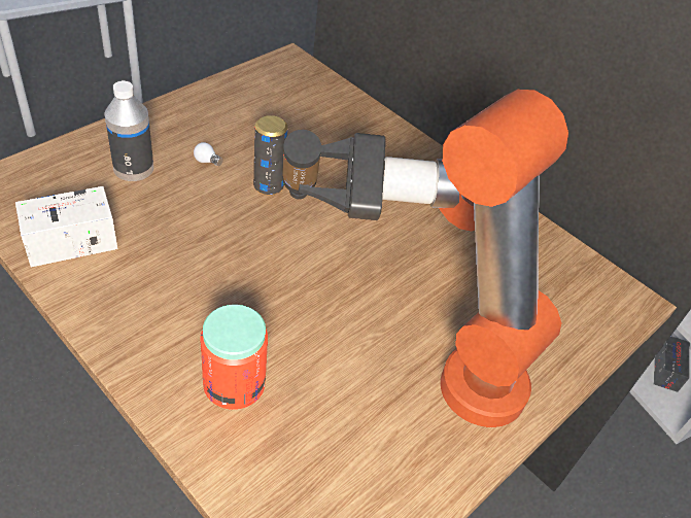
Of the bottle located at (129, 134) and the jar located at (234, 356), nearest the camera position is the jar.
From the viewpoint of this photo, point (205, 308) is one hundred seven centimetres away.
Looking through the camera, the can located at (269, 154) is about one hundred eighteen centimetres away.
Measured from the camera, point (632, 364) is one hundred forty centimetres away.
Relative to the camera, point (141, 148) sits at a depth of one hundred twenty centimetres.
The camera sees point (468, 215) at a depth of one hundred five centimetres.
